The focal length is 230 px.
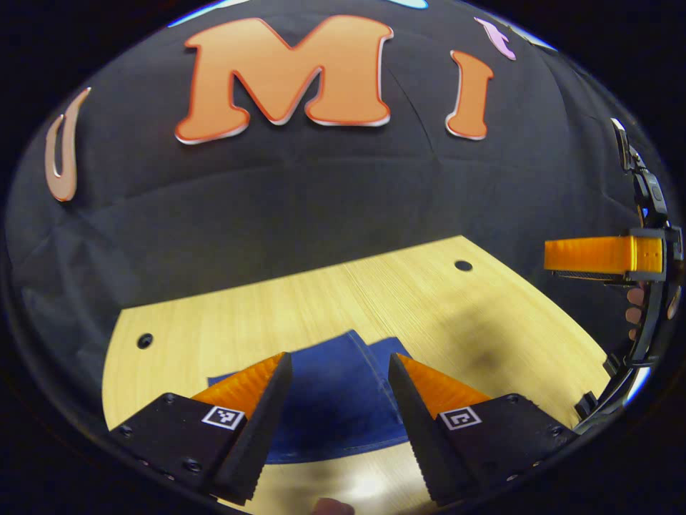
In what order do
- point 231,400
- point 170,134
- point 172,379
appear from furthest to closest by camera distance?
point 172,379 > point 170,134 > point 231,400

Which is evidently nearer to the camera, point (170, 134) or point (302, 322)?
point (170, 134)

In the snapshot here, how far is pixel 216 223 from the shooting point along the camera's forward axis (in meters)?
0.405

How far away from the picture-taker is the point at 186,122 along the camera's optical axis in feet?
0.771

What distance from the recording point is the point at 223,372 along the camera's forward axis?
0.341 meters

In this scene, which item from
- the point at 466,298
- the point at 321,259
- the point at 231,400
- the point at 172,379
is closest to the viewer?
the point at 231,400

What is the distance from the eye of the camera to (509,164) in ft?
1.650

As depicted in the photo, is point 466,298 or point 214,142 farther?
point 466,298

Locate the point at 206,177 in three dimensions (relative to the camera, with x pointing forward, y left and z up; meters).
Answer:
(0.327, 0.239, 0.162)

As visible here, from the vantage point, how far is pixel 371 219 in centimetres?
51.3

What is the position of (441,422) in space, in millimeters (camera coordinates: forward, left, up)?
(59, -37, -70)

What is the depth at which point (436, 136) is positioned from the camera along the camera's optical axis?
385 millimetres

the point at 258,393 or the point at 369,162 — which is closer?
the point at 258,393

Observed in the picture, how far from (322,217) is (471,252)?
495 mm

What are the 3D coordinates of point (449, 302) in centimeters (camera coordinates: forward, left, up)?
(47.9, -24.5, -11.8)

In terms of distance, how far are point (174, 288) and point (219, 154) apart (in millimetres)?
408

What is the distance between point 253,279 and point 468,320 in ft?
1.725

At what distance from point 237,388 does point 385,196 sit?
18.42 inches

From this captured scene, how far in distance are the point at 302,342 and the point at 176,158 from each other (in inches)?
18.06

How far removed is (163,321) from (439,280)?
0.728 meters

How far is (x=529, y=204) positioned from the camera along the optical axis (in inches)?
24.57

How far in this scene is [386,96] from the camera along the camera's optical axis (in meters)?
0.300

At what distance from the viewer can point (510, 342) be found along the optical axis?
1.149 ft
